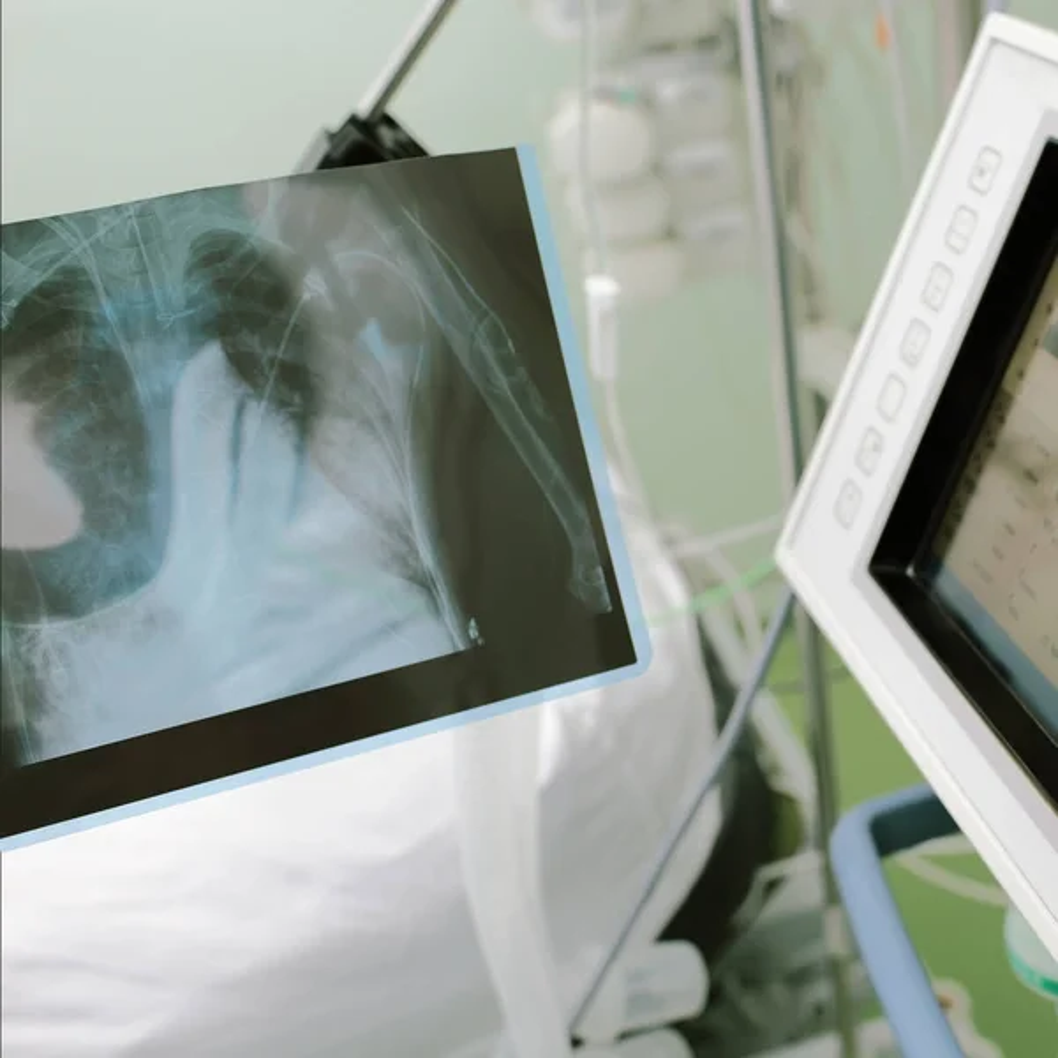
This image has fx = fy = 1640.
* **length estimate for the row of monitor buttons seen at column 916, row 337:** 0.170 m
